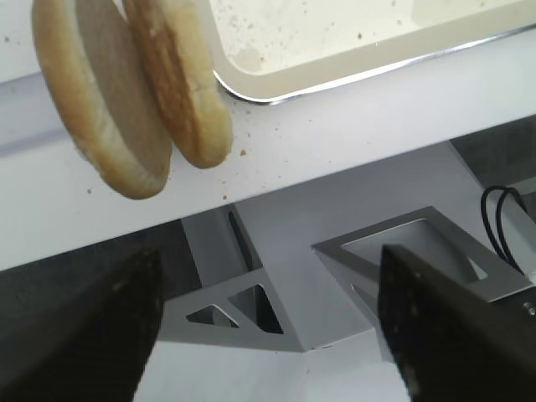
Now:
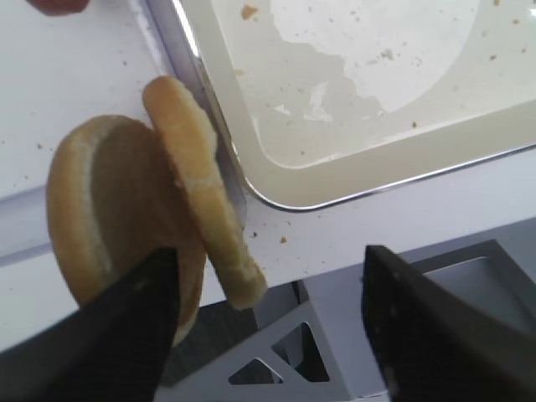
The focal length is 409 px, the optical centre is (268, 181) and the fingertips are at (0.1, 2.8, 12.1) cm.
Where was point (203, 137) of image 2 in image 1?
out of view
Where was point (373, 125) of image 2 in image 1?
[325, 34]
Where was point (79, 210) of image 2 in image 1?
[68, 34]
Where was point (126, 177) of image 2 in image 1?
[100, 34]
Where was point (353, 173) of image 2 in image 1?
[308, 76]
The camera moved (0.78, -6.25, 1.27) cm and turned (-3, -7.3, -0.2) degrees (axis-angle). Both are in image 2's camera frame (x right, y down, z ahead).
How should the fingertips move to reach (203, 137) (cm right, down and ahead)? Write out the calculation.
Match in image 1: out of view, so can't triangulate
Depth ≈ 11.8 cm
Right of the camera = (x − centre x) × depth ÷ focal length = (203 − 268) × 11.8 ÷ 409 = -1.9 cm
Down from the camera = (y − centre y) × depth ÷ focal length = (137 − 181) × 11.8 ÷ 409 = -1.3 cm
Offset = (right, down, depth) − fingertips = (-1.9, -1.3, 11.8) − (0.1, 2.8, 12.1) = (-2.0, -4.1, -0.3) cm
Between the fingers? no
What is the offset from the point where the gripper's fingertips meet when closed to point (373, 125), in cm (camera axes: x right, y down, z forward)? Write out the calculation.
Match in image 1: (325, 34)
Lens distortion: small
Without the rotation = (325, 34) rotated by (3, 7.3, 0.2) degrees = (382, 5)
Parallax in y = 5 − 125 = -120 px
Pixels from centre = 5 − 181 = -176 px
Depth = (focal length × move down − pixels from centre × move ahead) ÷ parallax = (409 × (-6.25) − (-176) × 1.27) ÷ (-120) = (-2556.25 − (-223.52)) ÷ (-120) = -2332.73 ÷ (-120) = 19.4 cm
Right of the camera = (x − centre x) × depth ÷ focal length = (373 − 268) × 19.4 ÷ 409 = 5.0 cm
Down from the camera = (y − centre y) × depth ÷ focal length = (125 − 181) × 19.4 ÷ 409 = -2.7 cm
Offset = (right, down, depth) − fingertips = (5.0, -2.7, 19.4) − (0.1, 2.8, 12.1) = (4.9, -5.5, 7.3) cm
Between the fingers? no
